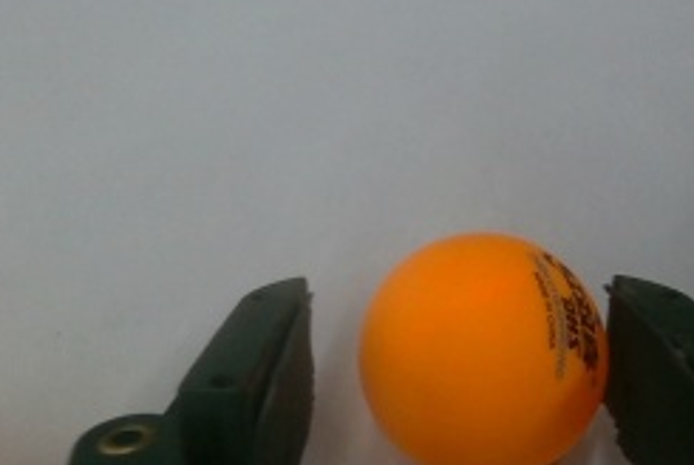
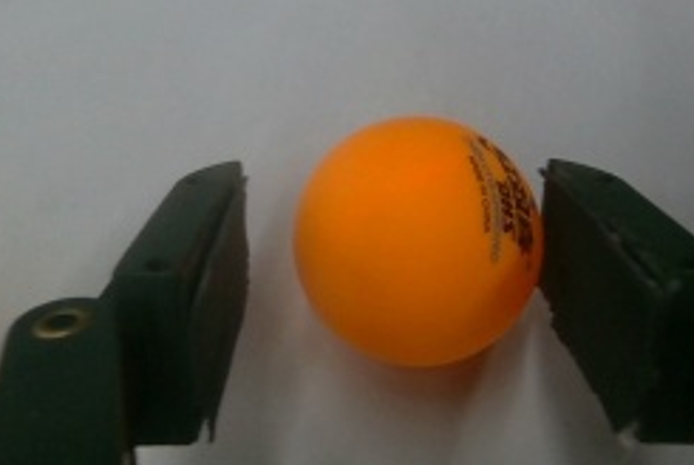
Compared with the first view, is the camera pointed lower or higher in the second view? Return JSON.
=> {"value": "lower"}
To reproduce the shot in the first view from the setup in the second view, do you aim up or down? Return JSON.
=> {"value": "up"}
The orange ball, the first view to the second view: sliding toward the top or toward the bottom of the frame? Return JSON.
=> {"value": "toward the top"}
